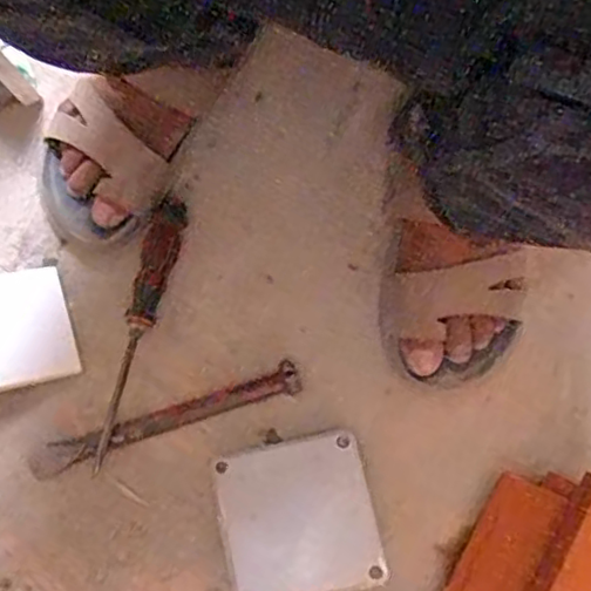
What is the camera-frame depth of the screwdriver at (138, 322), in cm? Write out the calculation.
Opposite edges: (175, 198), (93, 474)
Actual size parallel to the image plane ≈ 21.4 cm
Size in the image = √((175 − 93)² + (474 − 198)²) = 288 px
Focal length ≈ 720 px
Depth = focal length × actual size ÷ size in the image = 720 × 21.4 ÷ 288 = 53.5 cm
